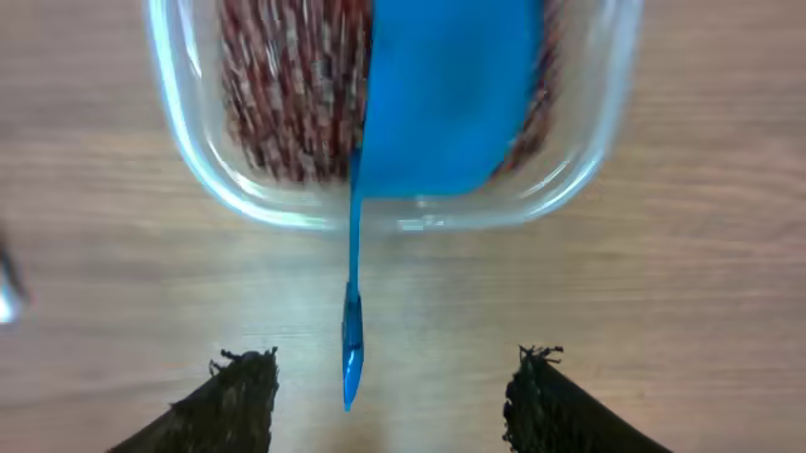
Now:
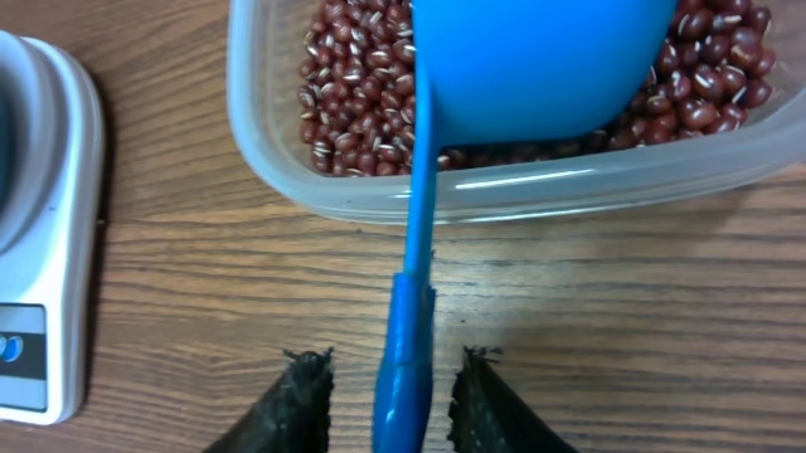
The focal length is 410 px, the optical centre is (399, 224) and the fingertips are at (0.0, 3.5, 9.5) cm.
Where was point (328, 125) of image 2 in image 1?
[254, 131]
